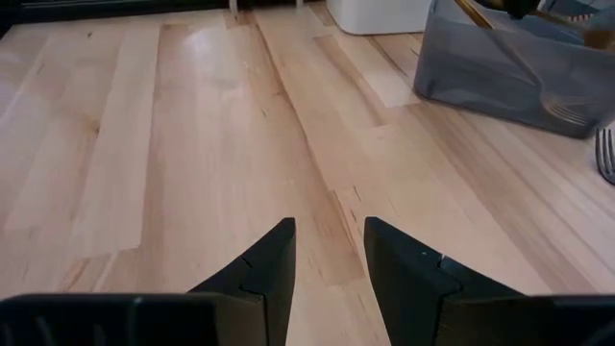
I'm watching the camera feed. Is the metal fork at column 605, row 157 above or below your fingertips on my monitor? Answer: The metal fork at column 605, row 157 appears above the fingertips in the photo.
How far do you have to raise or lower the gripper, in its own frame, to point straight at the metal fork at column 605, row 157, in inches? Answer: You'd move 1.0 in down.
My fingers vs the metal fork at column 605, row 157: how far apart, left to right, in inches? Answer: Looks like 10.0 in to the right.
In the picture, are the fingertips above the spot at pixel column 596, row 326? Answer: Yes.
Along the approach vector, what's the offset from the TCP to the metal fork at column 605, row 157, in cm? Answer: Estimated 16.6 cm.
